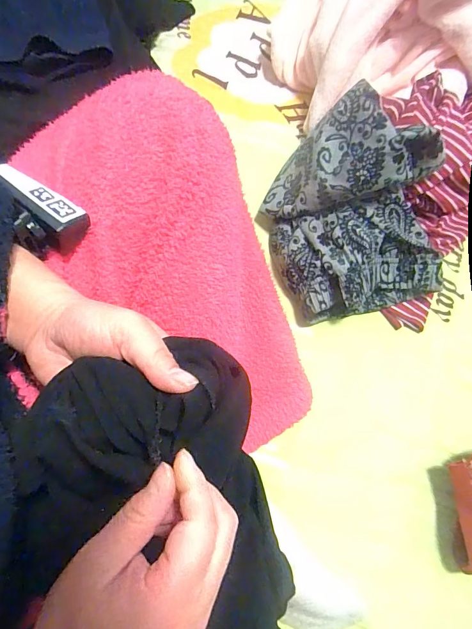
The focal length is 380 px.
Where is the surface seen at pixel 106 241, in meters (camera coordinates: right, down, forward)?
(-0.099, -0.055, 0.290)

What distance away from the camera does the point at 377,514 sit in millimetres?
397

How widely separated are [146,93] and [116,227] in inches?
4.34

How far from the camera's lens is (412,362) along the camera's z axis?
0.453m

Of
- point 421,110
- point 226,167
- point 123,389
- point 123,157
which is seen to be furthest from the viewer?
point 421,110

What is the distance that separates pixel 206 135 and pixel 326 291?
0.215 metres

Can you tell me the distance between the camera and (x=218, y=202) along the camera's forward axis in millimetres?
321

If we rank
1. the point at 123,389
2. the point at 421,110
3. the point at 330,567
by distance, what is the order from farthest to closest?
the point at 421,110 → the point at 330,567 → the point at 123,389

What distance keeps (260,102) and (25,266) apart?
0.487 metres

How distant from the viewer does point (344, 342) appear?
1.518 feet

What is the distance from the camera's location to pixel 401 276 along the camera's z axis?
448 millimetres

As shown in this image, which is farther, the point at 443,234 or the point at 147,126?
the point at 443,234

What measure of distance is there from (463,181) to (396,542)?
408mm

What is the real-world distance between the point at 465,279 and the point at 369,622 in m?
0.395

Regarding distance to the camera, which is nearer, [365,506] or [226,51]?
[365,506]

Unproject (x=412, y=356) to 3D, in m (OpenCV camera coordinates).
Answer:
(0.211, 0.050, 0.454)

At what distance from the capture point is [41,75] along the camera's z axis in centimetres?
46.6

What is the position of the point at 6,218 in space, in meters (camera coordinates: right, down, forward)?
(-0.140, -0.058, 0.232)

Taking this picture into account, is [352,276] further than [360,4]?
No

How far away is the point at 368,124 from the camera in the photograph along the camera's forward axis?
40.7cm

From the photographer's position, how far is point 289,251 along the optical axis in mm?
445

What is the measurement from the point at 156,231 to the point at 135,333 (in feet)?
0.366

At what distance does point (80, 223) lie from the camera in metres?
0.275
